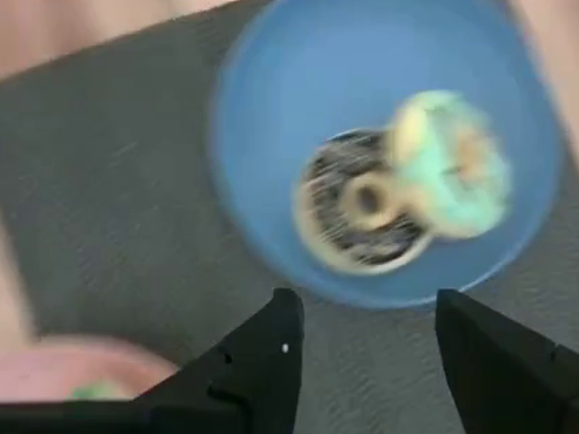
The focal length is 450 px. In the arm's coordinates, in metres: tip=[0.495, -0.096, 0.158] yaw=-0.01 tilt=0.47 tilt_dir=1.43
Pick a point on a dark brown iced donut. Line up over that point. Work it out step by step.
Dark brown iced donut: pixel (357, 217)
Spot straight below the gripper: (331, 289)
Gap right in the picture ≈ 0.014 m
Gap up in the picture ≈ 0.039 m
Picture right, in the arm's axes = (cos(yaw), sin(yaw)) = (cos(-0.01), sin(-0.01)) = (1.000, -0.010)
Picture up, in the arm's axes = (-sin(yaw), cos(yaw)) = (0.010, 1.000)
Move = gap right × picture right + gap up × picture up = 0.014 × (1.000, -0.010) + 0.039 × (0.010, 1.000) = (0.014, 0.039) m
Target = tip + move = (0.495, -0.096) + (0.014, 0.039) = (0.509, -0.057) m
Length of the move = √(0.014² + 0.039²) = 0.041 m
Lined up to begin with (within 0.02 m)? 0.041 ≥ 0.02, so no
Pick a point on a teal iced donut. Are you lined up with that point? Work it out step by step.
Teal iced donut: pixel (450, 165)
Spot straight below the gripper: (331, 289)
Gap right in the picture ≈ 0.057 m
Gap up in the picture ≈ 0.064 m
Picture right, in the arm's axes = (cos(yaw), sin(yaw)) = (cos(-0.01), sin(-0.01)) = (1.000, -0.010)
Picture up, in the arm's axes = (-sin(yaw), cos(yaw)) = (0.010, 1.000)
Move = gap right × picture right + gap up × picture up = 0.057 × (1.000, -0.010) + 0.064 × (0.010, 1.000) = (0.058, 0.063) m
Target = tip + move = (0.495, -0.096) + (0.058, 0.063) = (0.553, -0.033) m
Length of the move = √(0.058² + 0.063²) = 0.086 m
Lined up (within 0.02 m)? 0.086 ≥ 0.02, so no
